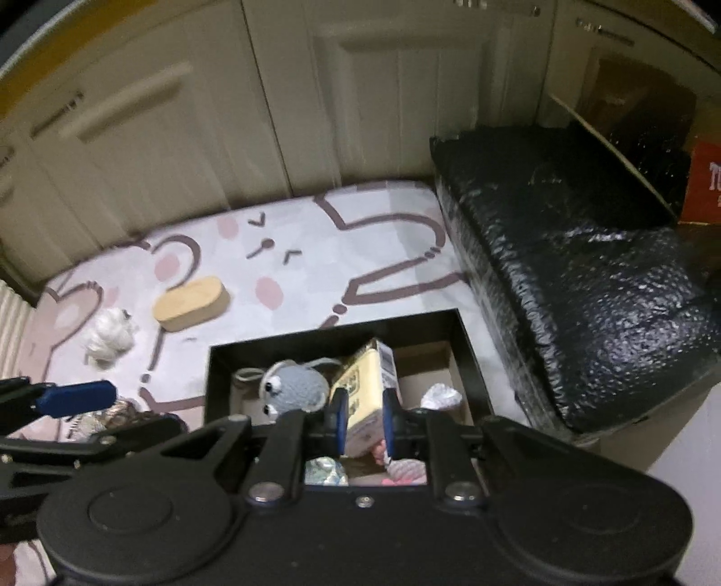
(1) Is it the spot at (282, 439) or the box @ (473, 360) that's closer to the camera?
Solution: the spot at (282, 439)
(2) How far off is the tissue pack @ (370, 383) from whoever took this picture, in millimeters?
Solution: ~219 millimeters
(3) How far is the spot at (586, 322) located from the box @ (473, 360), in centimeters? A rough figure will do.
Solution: ~10 centimeters
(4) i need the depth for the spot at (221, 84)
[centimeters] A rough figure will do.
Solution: ~28 centimeters
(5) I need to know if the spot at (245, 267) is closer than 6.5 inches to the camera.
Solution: no
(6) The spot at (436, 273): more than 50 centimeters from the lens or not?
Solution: no
